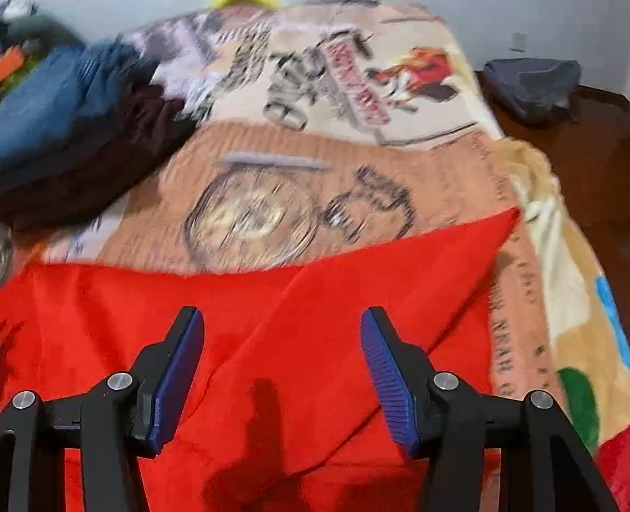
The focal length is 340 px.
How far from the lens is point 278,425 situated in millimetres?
174

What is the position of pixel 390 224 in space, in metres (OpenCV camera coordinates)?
(0.068, -0.028, 0.302)

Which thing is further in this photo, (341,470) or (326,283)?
(326,283)

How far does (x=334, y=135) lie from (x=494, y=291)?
272mm

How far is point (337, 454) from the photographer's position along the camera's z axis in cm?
16.0

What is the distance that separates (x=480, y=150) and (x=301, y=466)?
335 millimetres

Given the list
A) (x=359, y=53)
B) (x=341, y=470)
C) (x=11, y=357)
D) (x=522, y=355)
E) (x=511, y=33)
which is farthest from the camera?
(x=511, y=33)

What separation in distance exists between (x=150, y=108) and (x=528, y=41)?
1658mm

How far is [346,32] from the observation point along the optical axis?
548mm

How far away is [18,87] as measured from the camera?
1.005 feet

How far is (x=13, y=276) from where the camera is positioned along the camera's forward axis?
1.012 feet

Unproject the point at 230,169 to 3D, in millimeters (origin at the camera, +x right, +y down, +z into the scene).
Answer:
(-92, -95, 358)

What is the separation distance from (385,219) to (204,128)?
258mm

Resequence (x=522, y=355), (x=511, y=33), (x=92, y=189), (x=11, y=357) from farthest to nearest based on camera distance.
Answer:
(x=511, y=33)
(x=92, y=189)
(x=11, y=357)
(x=522, y=355)

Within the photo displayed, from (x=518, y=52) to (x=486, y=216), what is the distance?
1.552m

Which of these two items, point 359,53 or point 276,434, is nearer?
point 276,434

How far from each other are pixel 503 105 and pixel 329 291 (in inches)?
58.18

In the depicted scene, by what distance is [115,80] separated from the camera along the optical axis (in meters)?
0.281

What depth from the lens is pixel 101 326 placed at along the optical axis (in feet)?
0.739

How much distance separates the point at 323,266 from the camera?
0.735 feet

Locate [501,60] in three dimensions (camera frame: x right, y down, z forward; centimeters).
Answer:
(82.5, -80.2, 111.5)

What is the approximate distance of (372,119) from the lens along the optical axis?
0.431 metres

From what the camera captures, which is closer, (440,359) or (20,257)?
(440,359)
